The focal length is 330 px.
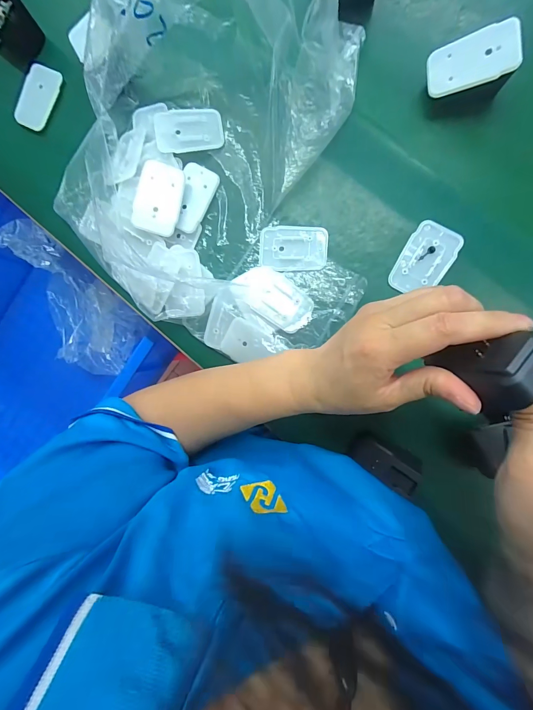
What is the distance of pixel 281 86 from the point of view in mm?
312

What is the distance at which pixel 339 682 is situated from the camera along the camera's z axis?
0.476 ft

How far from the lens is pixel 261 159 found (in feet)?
1.11

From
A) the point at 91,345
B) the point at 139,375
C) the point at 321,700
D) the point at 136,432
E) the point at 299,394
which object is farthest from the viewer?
the point at 91,345

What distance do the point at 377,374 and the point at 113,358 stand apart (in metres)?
0.56

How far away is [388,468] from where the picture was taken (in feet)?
0.98

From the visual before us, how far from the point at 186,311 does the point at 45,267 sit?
0.27 metres

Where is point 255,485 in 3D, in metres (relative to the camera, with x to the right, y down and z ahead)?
(-0.007, 0.086, 0.215)

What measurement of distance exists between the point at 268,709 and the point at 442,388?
165 millimetres

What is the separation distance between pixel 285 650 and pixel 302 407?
133mm

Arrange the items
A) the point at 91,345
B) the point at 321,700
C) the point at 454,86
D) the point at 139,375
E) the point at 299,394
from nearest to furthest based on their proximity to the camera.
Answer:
the point at 321,700 < the point at 299,394 < the point at 454,86 < the point at 139,375 < the point at 91,345

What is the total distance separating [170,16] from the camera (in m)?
0.29

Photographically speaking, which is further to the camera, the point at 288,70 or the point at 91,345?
the point at 91,345

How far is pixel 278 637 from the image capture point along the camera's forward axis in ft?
0.48

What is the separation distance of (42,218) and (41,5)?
246 millimetres

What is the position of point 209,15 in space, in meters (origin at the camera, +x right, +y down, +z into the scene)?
(-0.051, -0.306, 0.293)

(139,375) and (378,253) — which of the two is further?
(139,375)

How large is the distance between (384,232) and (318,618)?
31.4 cm

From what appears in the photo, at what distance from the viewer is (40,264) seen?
463mm

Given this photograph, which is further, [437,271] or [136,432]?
[437,271]

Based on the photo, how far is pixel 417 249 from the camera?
12.36 inches

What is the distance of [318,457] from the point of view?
0.963ft

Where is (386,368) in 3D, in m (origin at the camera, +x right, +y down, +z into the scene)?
(0.068, 0.007, 0.185)
